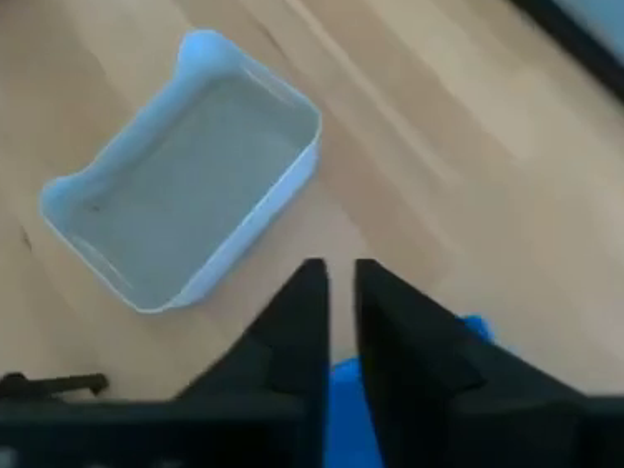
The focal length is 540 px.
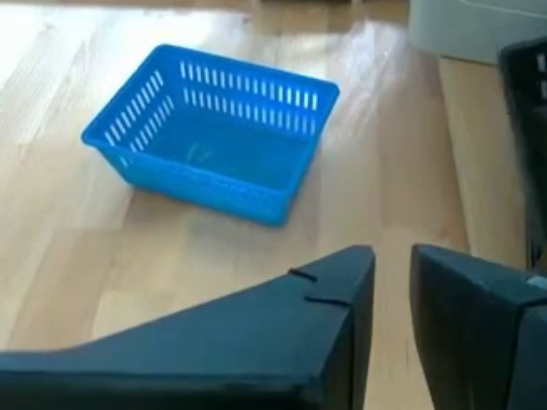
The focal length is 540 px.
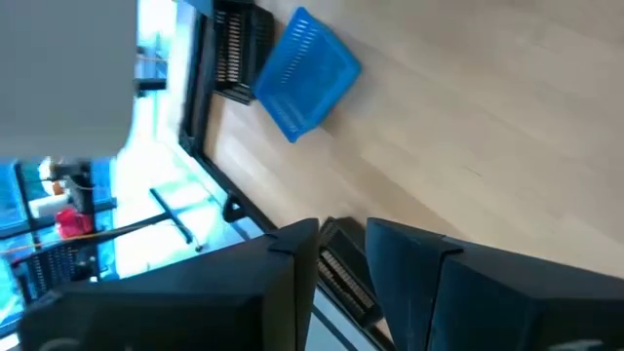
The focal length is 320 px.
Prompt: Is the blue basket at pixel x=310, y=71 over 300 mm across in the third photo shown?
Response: No.

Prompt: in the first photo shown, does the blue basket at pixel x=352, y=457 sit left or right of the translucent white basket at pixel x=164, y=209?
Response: right

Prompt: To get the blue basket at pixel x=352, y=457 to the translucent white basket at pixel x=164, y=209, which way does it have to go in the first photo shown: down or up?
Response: up

